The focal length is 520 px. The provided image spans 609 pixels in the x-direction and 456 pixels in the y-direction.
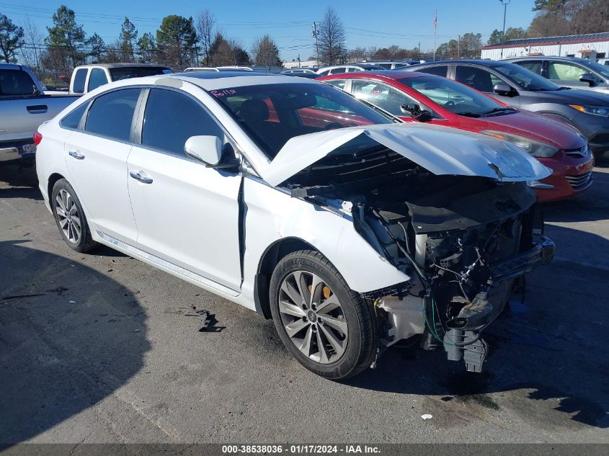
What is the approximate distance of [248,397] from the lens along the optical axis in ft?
10.3

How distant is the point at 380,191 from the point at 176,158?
160cm

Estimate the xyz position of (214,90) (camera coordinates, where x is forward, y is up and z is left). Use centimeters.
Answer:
(397, 104, 68)

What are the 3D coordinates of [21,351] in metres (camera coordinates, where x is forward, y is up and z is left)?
(3.71, -0.88, 2.01)

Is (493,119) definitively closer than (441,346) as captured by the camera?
No

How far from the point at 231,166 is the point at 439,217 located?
1.44m

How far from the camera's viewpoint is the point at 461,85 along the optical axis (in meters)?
7.47

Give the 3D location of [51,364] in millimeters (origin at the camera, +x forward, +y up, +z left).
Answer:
(3545, -922, 1713)

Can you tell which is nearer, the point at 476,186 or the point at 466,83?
the point at 476,186

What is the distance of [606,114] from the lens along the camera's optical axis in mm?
8781

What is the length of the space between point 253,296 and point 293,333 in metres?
0.40

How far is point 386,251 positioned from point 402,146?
1.99ft

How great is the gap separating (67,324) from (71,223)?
1.59m

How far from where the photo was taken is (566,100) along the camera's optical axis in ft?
29.1

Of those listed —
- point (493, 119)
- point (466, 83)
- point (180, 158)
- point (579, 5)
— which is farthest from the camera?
point (579, 5)

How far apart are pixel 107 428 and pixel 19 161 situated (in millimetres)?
6200

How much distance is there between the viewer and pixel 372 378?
3.32 meters

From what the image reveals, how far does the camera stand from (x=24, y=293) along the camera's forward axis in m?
4.66

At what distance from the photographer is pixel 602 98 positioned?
29.6ft

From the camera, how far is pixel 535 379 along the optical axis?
3238 mm

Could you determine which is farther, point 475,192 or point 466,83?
point 466,83

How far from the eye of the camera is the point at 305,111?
4.27 metres

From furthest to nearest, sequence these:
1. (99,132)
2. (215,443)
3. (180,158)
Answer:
(99,132), (180,158), (215,443)
